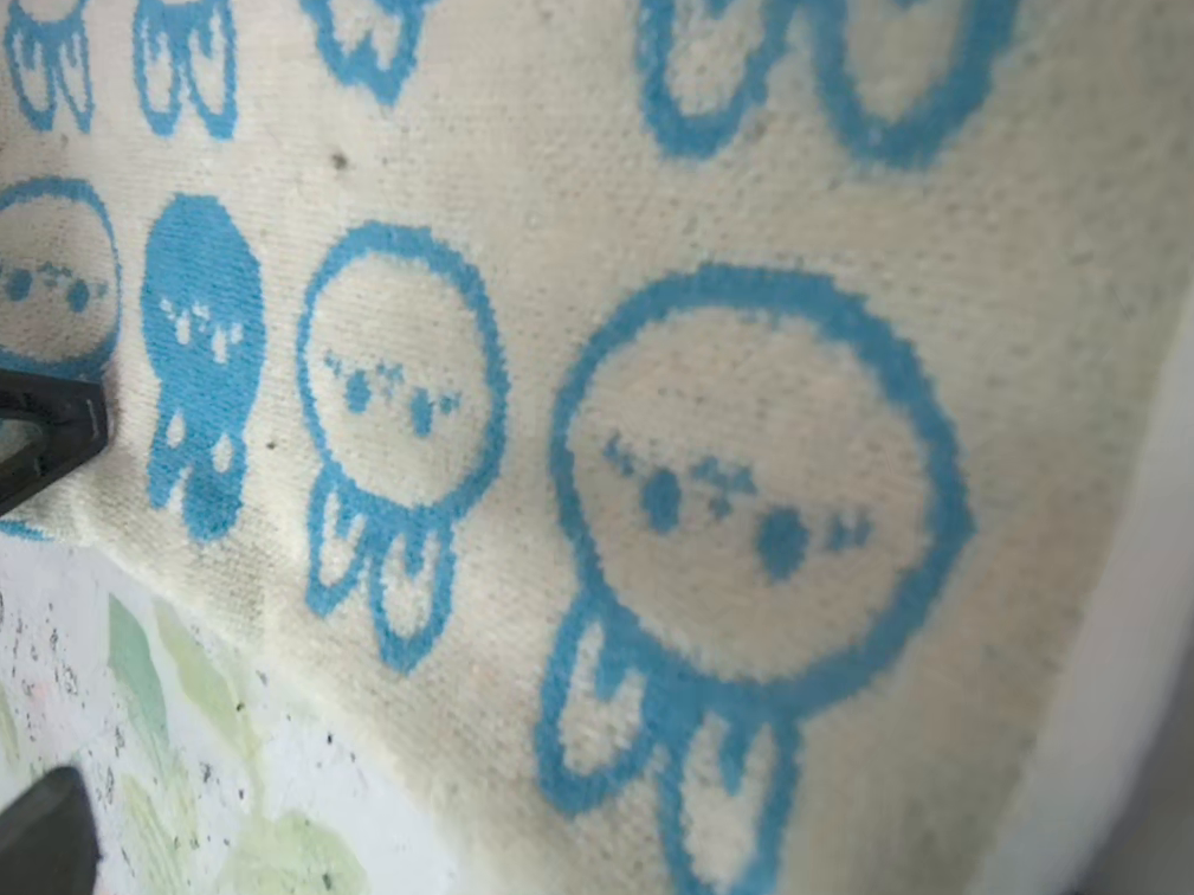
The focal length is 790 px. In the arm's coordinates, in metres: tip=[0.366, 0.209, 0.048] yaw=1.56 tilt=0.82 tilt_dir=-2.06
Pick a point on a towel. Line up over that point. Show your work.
Towel: pixel (613, 237)
Spot straight below the gripper: (568, 742)
Offset right in the picture: about 0.004 m
Offset up in the picture: about 0.063 m
Picture right, in the arm's axes = (cos(yaw), sin(yaw)) = (cos(1.56), sin(1.56)) = (0.011, 1.000)
Picture up, in the arm's axes = (-sin(yaw), cos(yaw)) = (-1.000, 0.011)
Move = offset right * picture right + offset up * picture up = 0.004 * (0.011, 1.000) + 0.063 * (-1.000, 0.011) = (-0.063, 0.005) m
Goal = tip + move = (0.366, 0.209) + (-0.063, 0.005) = (0.303, 0.214) m
Distance to move = sqrt((-0.063)^2 + 0.005^2) = 0.063 m
Already lined up (within 0.02 m)? 0.063 >= 0.02, so no
